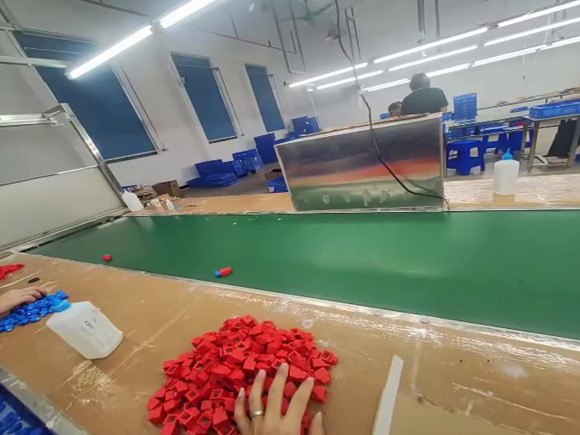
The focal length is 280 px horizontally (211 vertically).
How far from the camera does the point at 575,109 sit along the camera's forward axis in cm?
298.2

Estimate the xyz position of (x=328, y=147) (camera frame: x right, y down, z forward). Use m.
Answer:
(0.139, -0.340, 1.026)

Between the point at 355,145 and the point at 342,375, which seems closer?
the point at 342,375

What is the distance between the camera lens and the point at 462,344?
1.444 feet

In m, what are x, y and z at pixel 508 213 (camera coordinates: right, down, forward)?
(0.936, -0.023, 1.198)

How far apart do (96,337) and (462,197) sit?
126.3 centimetres

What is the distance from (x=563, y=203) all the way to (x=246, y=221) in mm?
1198

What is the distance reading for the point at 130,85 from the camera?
5810 mm

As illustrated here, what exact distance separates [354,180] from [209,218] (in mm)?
886

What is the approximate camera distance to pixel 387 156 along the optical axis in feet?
3.134

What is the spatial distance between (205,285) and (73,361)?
0.356 m

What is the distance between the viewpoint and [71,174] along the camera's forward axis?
334.8 cm

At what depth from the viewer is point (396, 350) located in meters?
0.446

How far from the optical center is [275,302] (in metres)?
0.643

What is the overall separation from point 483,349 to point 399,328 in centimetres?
12.2

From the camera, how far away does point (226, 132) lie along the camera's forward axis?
7.914 m

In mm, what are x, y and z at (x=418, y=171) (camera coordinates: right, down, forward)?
(443, -210, 961)

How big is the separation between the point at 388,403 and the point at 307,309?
25.9 centimetres

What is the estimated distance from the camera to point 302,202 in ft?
4.024
